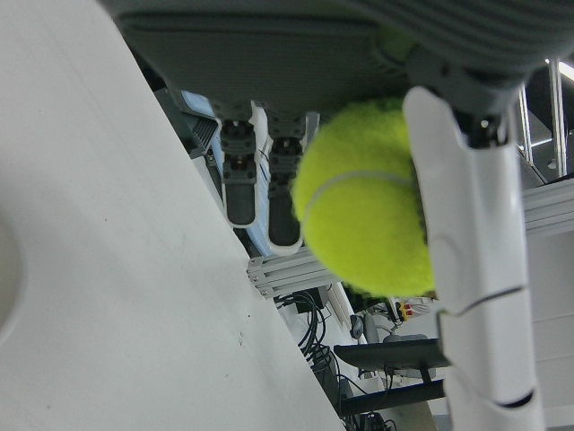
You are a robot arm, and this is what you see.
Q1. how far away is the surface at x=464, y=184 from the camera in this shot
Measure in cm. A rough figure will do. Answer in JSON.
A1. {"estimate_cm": 8}

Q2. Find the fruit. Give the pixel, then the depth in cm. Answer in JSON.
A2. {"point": null, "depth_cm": null}

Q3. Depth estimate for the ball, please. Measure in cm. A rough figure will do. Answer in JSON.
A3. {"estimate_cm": 10}

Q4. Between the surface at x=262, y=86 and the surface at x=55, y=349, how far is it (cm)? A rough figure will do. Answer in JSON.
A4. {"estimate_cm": 30}

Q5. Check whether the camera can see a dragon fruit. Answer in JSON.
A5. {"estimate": false}

